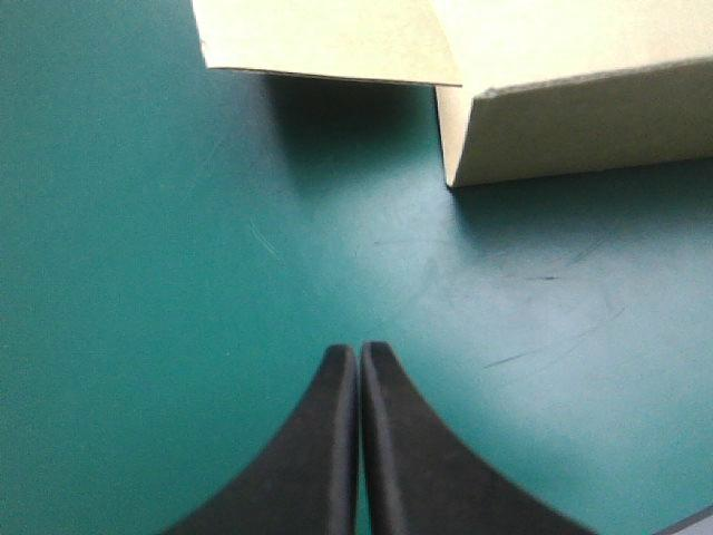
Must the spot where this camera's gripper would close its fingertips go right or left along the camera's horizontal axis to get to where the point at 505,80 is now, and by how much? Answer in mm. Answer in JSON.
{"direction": "right", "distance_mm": 36}

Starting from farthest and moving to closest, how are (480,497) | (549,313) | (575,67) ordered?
(549,313) → (575,67) → (480,497)

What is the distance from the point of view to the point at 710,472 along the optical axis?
173 mm

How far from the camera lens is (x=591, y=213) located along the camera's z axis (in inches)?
7.71

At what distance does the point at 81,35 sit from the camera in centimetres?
23.9

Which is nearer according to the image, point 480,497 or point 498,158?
point 480,497

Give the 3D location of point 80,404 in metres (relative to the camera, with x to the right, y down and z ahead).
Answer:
(-0.099, 0.060, 0.203)

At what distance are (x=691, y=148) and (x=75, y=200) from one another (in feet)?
0.745

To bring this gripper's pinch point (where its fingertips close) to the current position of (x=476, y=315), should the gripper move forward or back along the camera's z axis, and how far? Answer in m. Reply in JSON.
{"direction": "forward", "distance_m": 0.073}

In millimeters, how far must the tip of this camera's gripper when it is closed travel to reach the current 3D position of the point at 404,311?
79

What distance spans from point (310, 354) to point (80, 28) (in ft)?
0.567

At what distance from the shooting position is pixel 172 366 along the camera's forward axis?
0.664ft

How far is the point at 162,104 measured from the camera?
0.227 metres

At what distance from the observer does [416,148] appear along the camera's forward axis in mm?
210

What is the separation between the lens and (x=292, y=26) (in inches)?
6.48

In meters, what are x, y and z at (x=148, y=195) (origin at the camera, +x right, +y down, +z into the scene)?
(-0.080, -0.018, 0.219)

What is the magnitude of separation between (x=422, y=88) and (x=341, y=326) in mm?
97

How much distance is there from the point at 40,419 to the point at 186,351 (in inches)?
2.32

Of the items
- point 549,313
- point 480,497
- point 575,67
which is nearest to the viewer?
point 480,497

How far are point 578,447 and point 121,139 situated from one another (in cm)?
20.4

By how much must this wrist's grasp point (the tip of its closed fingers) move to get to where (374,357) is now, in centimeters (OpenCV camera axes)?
(0.3, -0.9, -1.3)

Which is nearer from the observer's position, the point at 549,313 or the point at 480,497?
the point at 480,497

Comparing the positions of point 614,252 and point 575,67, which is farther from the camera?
point 614,252

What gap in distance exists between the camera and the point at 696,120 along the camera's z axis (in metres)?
0.162

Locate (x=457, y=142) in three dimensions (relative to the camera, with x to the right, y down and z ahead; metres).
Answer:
(0.033, -0.031, 0.174)

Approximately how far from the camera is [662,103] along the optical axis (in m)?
0.148

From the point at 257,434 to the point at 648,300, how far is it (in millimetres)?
141
